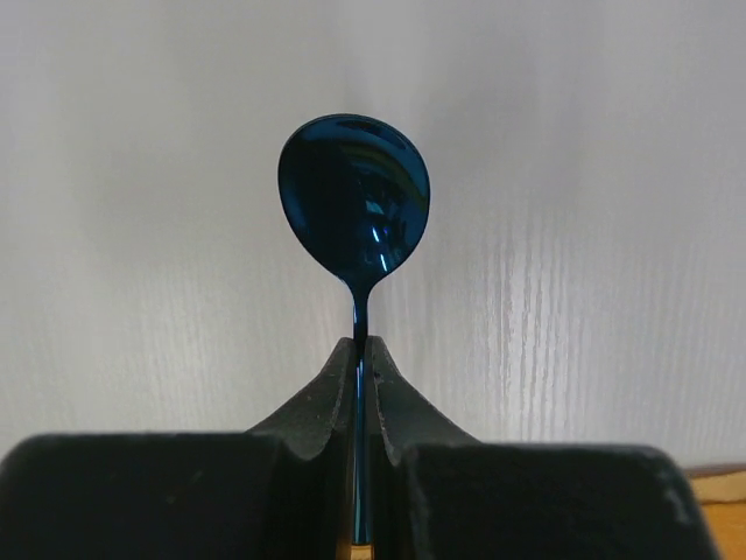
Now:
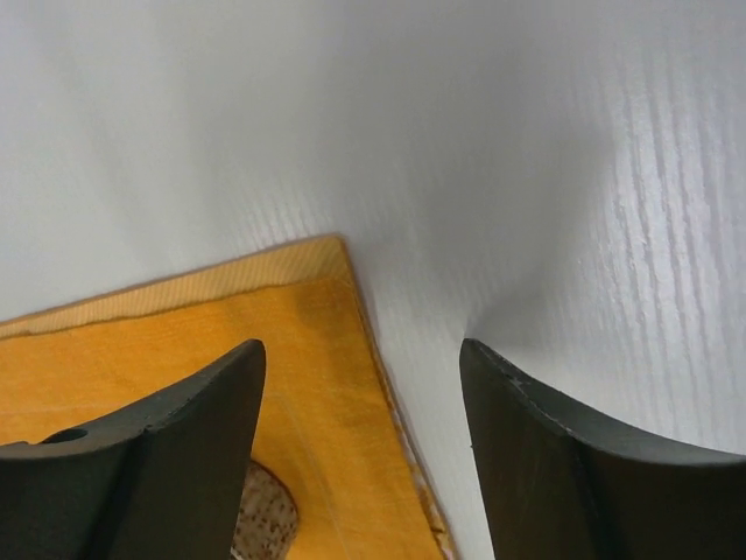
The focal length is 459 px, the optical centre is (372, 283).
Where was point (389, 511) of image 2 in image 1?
out of view
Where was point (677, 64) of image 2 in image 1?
out of view
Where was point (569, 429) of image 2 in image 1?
on the gripper
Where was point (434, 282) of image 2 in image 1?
out of view
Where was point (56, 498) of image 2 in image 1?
on the gripper
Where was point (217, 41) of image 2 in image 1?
[695, 199]
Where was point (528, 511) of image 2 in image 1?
on the gripper
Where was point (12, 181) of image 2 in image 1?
hidden
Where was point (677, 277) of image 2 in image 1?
out of view
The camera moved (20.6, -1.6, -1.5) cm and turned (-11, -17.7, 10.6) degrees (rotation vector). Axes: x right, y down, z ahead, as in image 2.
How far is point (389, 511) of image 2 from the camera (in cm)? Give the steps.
In image 1: out of view, so can't triangulate
Depth by eye ≈ 19.4 cm
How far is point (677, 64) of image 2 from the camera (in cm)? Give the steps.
In image 1: out of view, so can't triangulate
Depth by eye ≈ 10.3 cm
